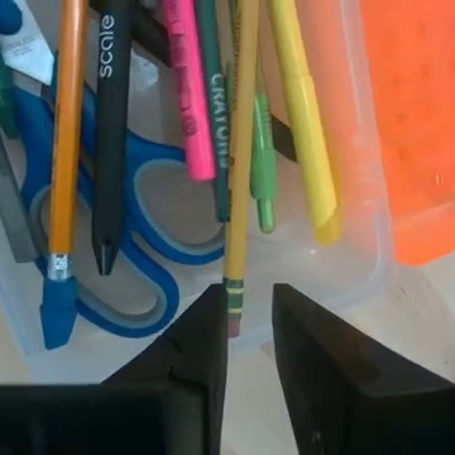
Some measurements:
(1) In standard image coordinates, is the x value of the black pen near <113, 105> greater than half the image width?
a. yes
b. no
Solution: b
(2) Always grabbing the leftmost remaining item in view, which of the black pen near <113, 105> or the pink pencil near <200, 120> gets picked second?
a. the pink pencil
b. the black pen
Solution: a
